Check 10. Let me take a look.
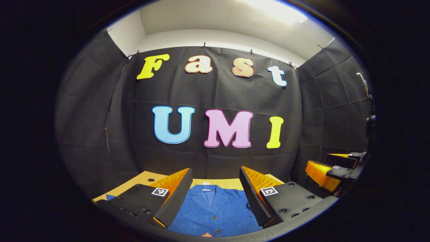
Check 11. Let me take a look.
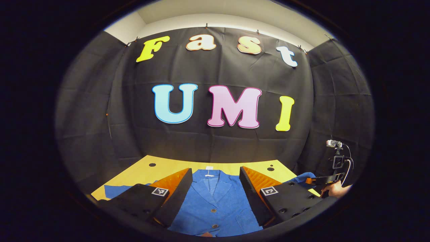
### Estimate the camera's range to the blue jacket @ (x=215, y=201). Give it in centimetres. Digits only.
35.8

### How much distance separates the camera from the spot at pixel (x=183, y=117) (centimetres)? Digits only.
73.0

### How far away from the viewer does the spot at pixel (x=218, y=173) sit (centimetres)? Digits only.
61.4

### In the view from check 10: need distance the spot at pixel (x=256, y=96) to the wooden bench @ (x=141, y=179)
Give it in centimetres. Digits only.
118.2

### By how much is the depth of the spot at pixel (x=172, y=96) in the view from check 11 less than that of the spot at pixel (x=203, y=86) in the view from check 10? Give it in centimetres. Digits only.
10.7

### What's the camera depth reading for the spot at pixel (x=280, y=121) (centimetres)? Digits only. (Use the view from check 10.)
79.4

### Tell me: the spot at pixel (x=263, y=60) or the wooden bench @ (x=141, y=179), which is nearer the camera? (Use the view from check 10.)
wooden bench @ (x=141, y=179)

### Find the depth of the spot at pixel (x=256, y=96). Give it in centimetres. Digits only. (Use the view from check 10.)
80.3

